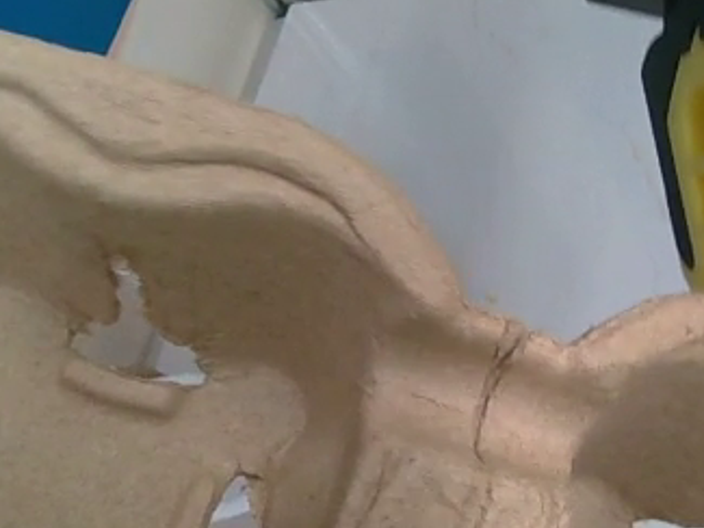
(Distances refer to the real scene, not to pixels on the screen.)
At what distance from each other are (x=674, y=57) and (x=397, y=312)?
6.6 centimetres

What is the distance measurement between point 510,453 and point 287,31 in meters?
0.800

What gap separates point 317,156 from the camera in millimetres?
112

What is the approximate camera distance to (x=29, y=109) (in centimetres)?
11.9

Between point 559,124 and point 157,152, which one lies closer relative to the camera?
point 157,152

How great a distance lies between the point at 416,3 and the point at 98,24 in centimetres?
26.7

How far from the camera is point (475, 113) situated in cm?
67.9

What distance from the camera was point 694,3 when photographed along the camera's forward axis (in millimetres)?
126

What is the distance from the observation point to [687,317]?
0.373 feet

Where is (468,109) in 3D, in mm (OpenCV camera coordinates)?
(94, -122, 685)

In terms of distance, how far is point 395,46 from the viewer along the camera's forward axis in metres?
0.767

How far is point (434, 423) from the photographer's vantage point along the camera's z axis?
107mm

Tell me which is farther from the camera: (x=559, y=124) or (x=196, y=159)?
(x=559, y=124)

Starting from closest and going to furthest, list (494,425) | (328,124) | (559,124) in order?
(494,425)
(559,124)
(328,124)

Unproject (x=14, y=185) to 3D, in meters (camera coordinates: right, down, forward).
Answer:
(-0.046, -0.010, 0.125)

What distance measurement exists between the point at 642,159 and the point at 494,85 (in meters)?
0.152

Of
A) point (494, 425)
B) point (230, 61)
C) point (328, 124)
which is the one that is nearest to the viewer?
point (494, 425)

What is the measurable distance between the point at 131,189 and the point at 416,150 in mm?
586

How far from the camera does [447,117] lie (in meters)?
0.692

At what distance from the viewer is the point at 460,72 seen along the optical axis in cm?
71.0

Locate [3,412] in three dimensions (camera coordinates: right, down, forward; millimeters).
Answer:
(-59, 26, 152)

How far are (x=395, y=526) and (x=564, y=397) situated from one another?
28 millimetres

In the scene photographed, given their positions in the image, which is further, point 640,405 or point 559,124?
point 559,124
